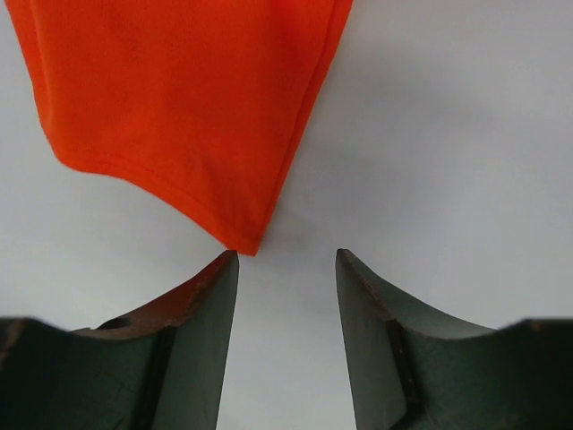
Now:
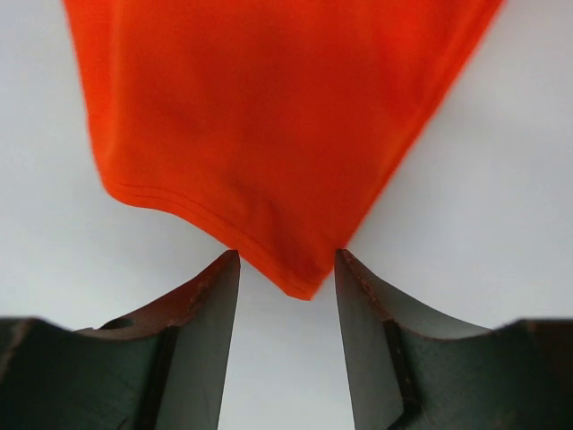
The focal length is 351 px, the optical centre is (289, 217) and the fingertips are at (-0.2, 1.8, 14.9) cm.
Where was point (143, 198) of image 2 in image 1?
[91, 163]
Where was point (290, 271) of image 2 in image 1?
[230, 226]
